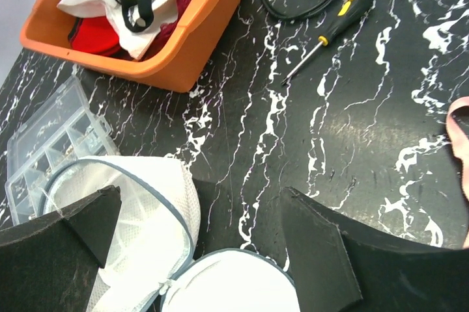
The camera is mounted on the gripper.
[request] What's the remaining forward stroke to the yellow-handled screwdriver? A rough figure will do. Say it as you would aloud.
[reply] Twenty-eight centimetres
[request] what is distance of the laundry bag at pixel (232, 281) to the camera
A rough figure will do. Say it as you would aloud.
[reply] Thirty centimetres
[request] do i go right to grab the yellow-handled screwdriver?
[reply] Yep
[request] Would a move to the left bring the gripper in line with the laundry bag at pixel (232, 281)?
[reply] Nope
